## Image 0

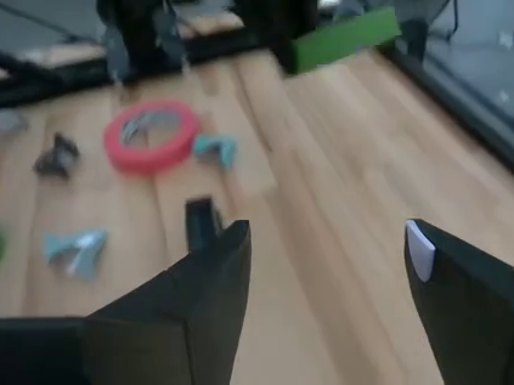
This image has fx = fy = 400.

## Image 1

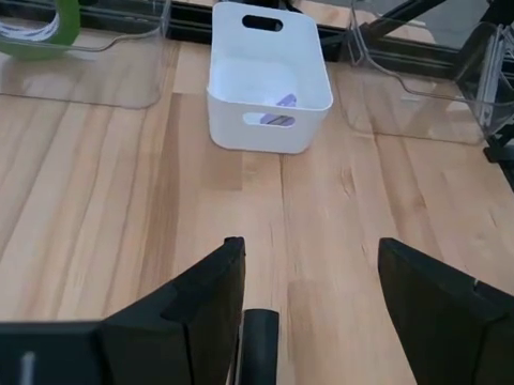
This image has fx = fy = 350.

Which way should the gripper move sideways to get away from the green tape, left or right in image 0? Left.
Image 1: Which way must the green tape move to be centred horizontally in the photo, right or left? Right.
